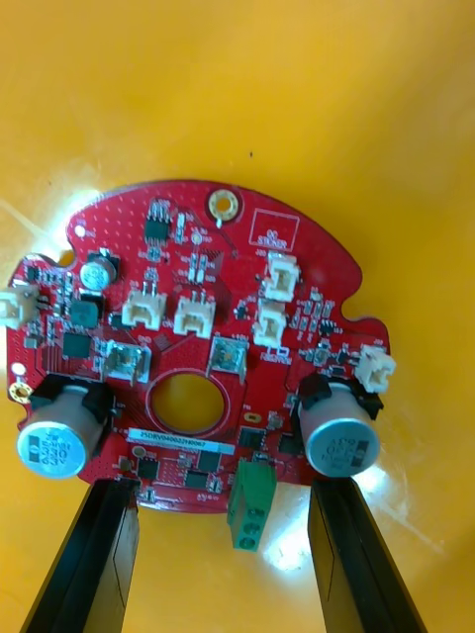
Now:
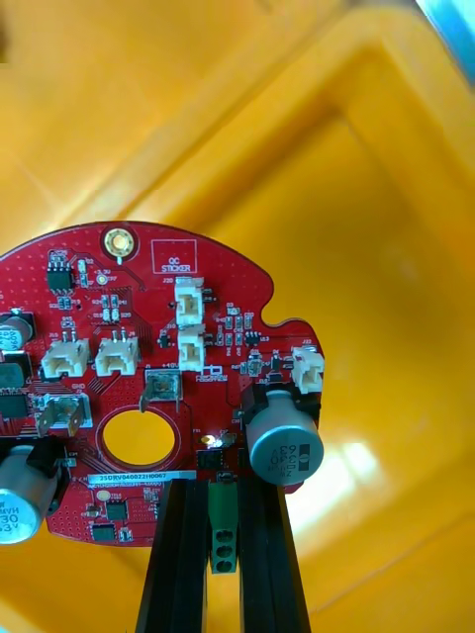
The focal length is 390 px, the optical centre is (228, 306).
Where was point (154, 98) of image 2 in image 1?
out of view
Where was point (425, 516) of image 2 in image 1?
out of view
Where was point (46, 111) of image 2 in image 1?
out of view
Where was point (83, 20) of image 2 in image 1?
out of view
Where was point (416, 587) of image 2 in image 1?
out of view
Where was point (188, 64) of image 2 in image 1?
out of view
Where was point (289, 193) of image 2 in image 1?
out of view
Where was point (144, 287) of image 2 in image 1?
moved
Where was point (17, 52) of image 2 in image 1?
out of view
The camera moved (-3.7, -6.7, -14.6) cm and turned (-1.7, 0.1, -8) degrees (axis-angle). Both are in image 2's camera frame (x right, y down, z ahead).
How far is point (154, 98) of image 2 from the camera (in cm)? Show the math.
Match in image 1: out of view, so can't triangulate
Depth by eye ≈ 20.7 cm
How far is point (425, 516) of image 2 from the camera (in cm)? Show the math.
Match in image 1: out of view, so can't triangulate
Depth by eye ≈ 26.4 cm
